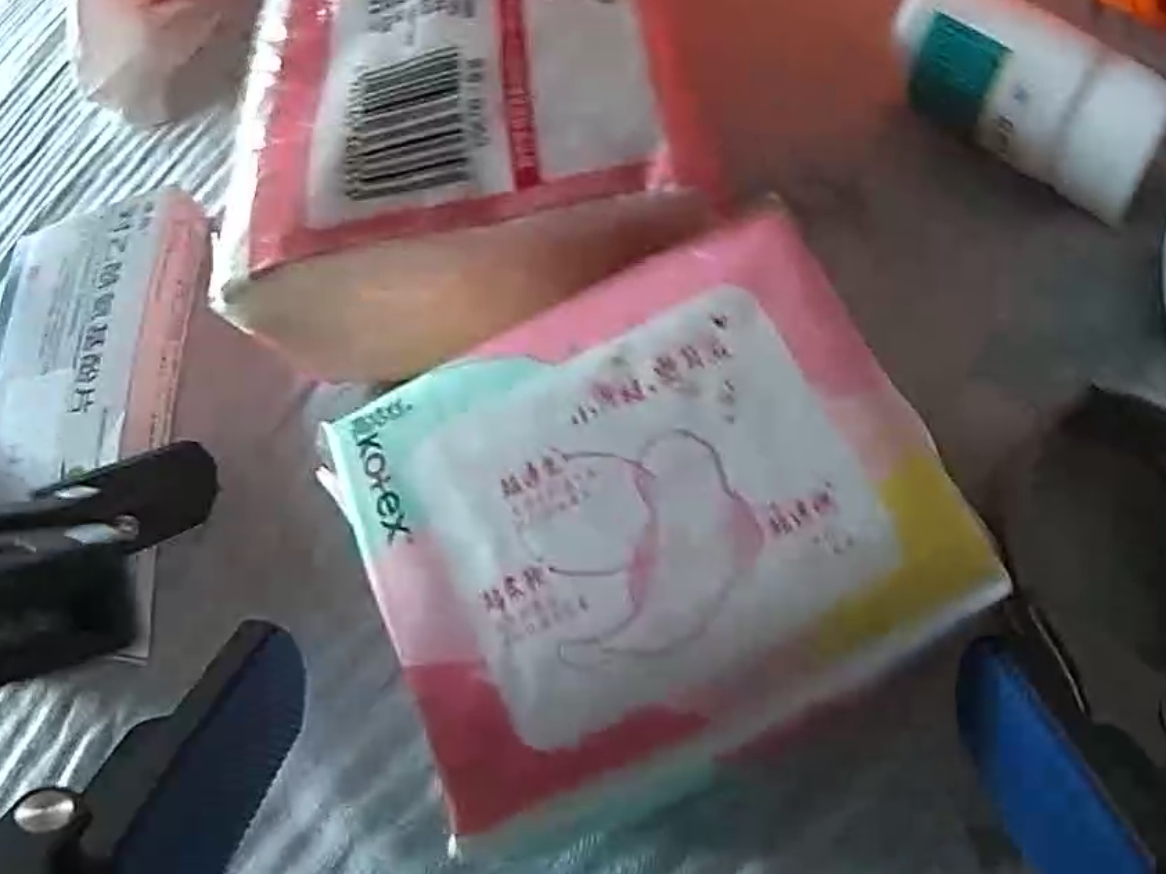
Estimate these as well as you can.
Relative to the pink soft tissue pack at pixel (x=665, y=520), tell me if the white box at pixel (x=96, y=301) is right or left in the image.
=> Left
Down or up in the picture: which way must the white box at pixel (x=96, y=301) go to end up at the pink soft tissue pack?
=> Down
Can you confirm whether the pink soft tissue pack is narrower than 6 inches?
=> Yes
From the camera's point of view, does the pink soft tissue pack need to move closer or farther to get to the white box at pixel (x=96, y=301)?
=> Farther
